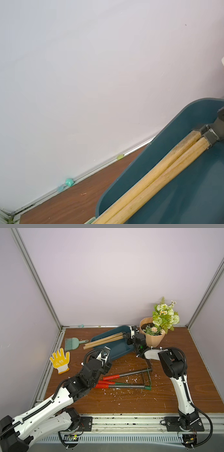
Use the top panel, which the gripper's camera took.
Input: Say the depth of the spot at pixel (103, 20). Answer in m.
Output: 0.51 metres.
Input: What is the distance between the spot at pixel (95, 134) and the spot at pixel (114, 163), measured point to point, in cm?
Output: 9 centimetres.
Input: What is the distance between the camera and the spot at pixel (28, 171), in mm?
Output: 637 millimetres.
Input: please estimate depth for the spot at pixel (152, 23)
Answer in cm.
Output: 51 centimetres.
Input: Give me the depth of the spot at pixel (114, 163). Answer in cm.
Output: 60 centimetres.
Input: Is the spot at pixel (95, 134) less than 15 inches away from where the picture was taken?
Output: No.
